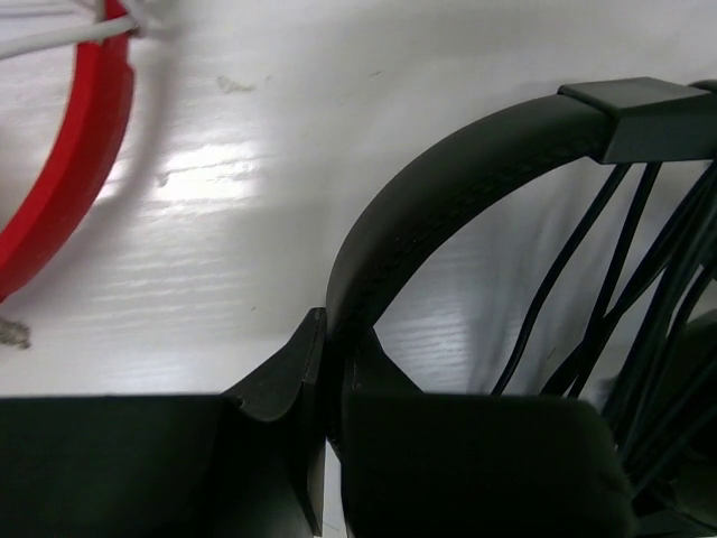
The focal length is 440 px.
Prompt: How far off is the headband located at (448, 179) from whoever took this picture?
(1) 6cm
(2) 13cm
(3) 9cm
(4) 4cm
Response: (3)

Prompt: How far off is the spot at (5, 232) from whoever took this picture?
(1) 3cm
(2) 7cm
(3) 10cm
(4) 5cm
Response: (3)

Prompt: How far off is the spot at (105, 331) from whoever took this picture?
(1) 28cm
(2) 8cm
(3) 15cm
Response: (3)

Prompt: How far off is the spot at (472, 175) from whoever took this picture?
(1) 19cm
(2) 13cm
(3) 30cm
(4) 8cm
Response: (4)

Prompt: How far off is the spot at (543, 54) from whoever took this picture?
(1) 14cm
(2) 21cm
(3) 9cm
(4) 6cm
Response: (1)

Prompt: How far off is the spot at (114, 75) from whoever took this picture?
(1) 3cm
(2) 5cm
(3) 7cm
(4) 10cm
Response: (4)

